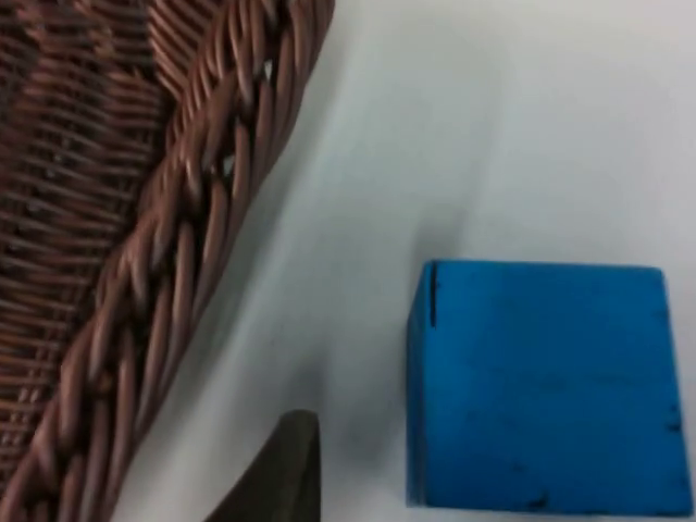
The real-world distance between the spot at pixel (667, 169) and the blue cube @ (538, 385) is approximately 10.7 cm.
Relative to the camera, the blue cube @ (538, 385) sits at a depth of 13.1 cm.
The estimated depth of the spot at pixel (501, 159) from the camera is 20.3 cm.
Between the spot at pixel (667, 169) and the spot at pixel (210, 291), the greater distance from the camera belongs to the spot at pixel (667, 169).
